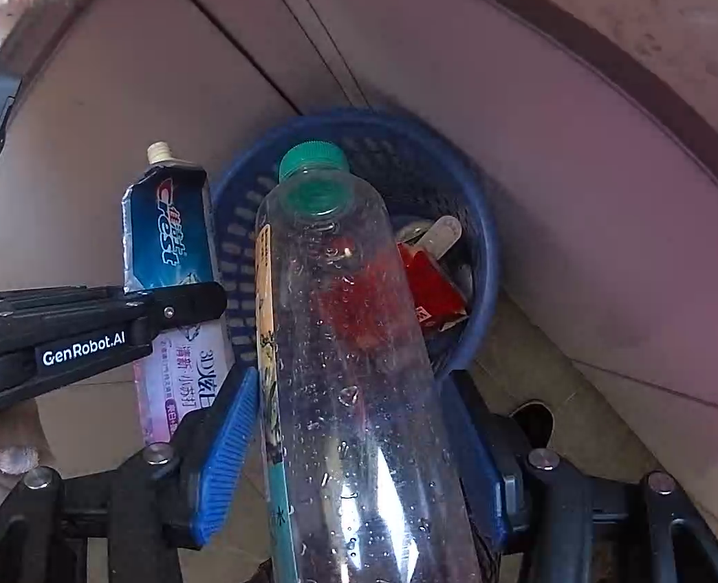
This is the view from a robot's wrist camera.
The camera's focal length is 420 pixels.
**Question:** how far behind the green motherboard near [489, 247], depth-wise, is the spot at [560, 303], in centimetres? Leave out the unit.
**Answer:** not in the image

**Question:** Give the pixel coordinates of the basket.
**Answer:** [481, 225]

